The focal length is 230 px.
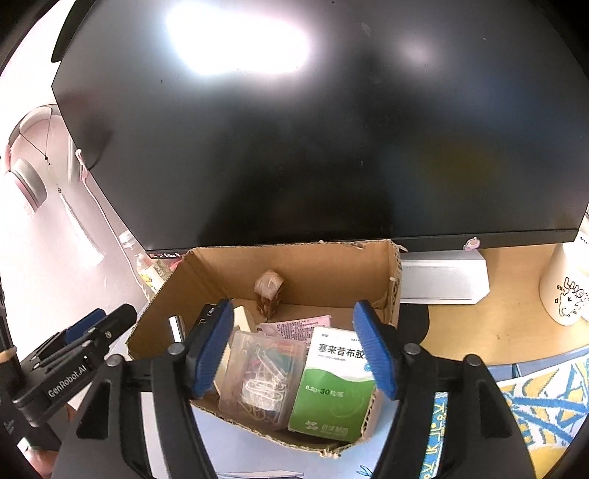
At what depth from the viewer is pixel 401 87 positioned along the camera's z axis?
0.099 meters

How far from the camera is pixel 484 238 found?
0.149 m

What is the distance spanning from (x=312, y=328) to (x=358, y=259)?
0.076 metres

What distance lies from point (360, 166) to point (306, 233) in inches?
3.23

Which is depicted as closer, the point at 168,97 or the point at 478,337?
the point at 168,97

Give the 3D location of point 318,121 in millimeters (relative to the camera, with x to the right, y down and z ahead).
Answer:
(16, -80, 131)

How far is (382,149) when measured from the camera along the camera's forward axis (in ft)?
0.436

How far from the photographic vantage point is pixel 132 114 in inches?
5.82

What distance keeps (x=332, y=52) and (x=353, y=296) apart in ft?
0.722

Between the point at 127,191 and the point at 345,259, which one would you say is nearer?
the point at 345,259

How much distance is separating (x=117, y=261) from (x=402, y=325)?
0.510 meters

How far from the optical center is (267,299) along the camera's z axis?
0.249m

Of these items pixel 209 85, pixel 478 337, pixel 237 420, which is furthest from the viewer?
pixel 478 337

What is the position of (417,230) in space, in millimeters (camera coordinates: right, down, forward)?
(103, -12, 170)

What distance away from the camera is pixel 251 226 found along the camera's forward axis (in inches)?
8.57

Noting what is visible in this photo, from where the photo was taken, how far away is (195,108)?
0.456 feet

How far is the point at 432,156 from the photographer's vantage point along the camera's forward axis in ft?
0.405

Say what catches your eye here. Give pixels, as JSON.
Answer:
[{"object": "white mug", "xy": [566, 292]}]
